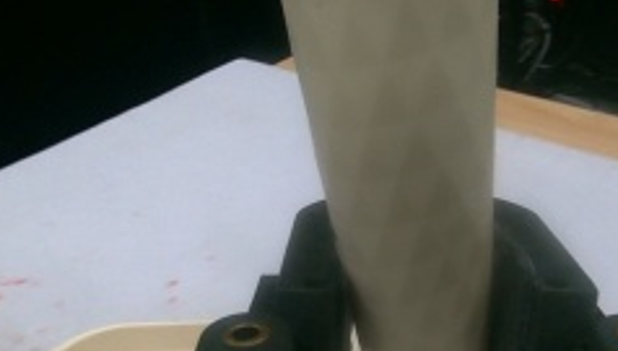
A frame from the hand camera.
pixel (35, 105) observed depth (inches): 45.0
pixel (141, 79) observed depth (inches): 51.4
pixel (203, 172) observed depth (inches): 14.7
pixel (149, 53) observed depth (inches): 51.3
